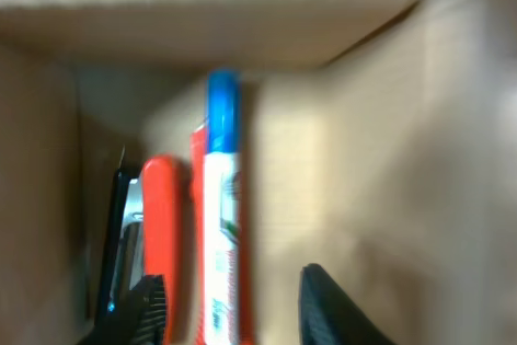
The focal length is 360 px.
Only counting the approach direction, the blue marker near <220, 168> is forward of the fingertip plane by 85 millimetres.
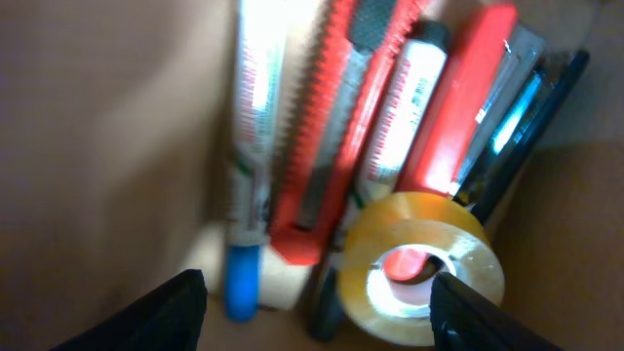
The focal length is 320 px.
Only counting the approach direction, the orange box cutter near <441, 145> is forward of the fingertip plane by 33 millimetres.
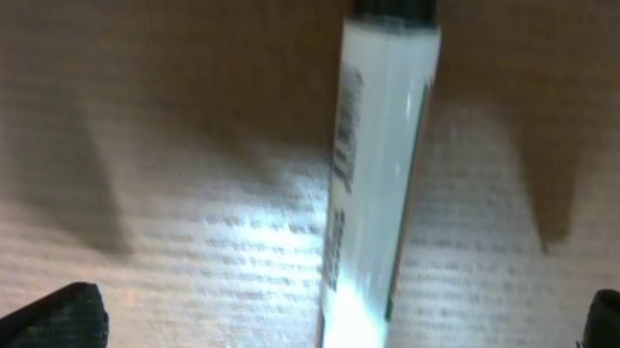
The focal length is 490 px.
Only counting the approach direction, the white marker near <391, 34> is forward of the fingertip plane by 7 millimetres.
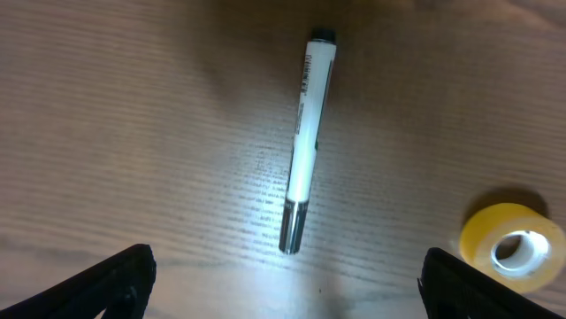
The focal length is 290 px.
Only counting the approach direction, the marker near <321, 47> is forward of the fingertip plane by 93 millimetres.
